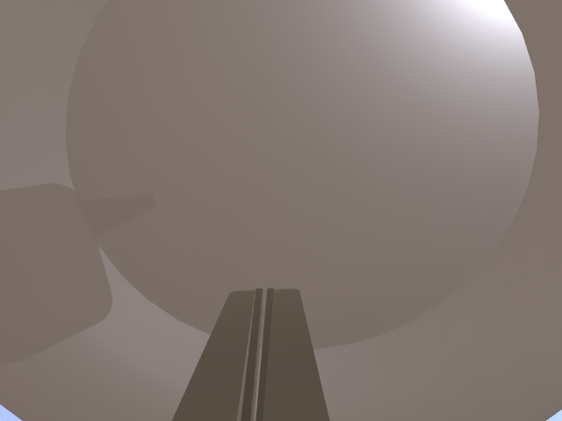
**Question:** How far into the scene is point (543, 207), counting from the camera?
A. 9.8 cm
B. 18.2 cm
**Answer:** B.

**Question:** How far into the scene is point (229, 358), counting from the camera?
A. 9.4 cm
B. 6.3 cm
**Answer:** A.

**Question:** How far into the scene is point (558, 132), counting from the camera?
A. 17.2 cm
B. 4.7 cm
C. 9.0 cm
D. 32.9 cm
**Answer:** A.

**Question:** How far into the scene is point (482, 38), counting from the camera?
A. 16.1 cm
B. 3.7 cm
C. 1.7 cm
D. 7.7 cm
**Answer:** A.

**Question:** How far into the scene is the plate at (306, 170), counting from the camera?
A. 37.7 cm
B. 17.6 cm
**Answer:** B.

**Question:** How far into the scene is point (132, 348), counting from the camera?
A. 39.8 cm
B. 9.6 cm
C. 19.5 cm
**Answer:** C.

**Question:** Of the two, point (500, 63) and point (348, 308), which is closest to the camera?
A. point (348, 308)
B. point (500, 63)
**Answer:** B.

